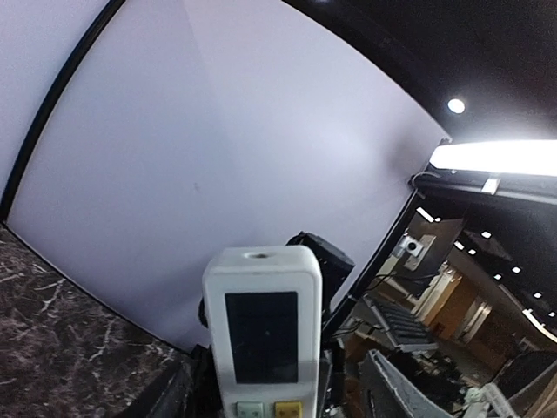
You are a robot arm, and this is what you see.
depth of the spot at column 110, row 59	65.8 centimeters
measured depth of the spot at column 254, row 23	67.8 centimeters
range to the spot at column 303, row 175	74.8 centimeters
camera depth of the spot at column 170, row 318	76.7 centimeters
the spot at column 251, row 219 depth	75.2 centimeters
